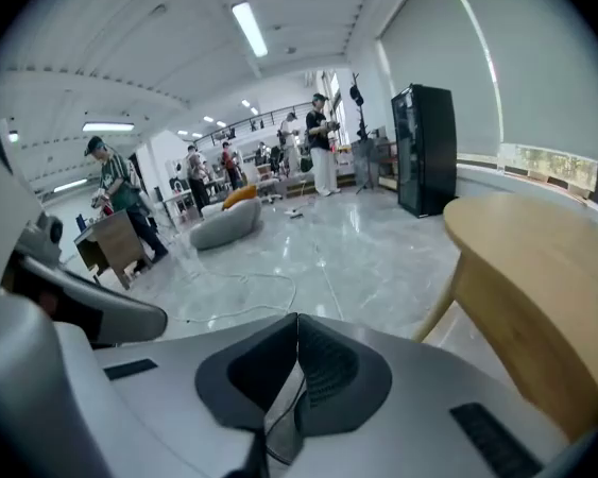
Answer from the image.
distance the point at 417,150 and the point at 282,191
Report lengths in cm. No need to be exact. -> 279 centimetres.
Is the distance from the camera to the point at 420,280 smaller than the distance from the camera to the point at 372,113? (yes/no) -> Yes.
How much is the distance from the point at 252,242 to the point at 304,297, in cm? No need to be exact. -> 88 centimetres.
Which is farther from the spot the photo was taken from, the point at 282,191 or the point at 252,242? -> The point at 282,191.
